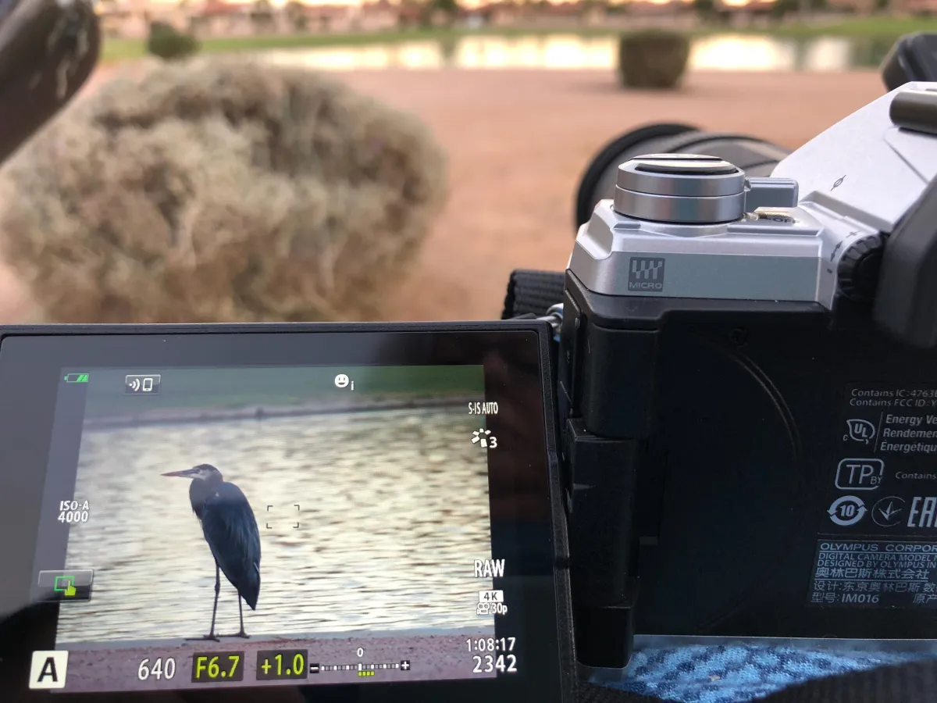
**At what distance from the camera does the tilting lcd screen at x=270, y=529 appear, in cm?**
14.8 cm

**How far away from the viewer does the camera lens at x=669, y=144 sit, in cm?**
21.9 cm

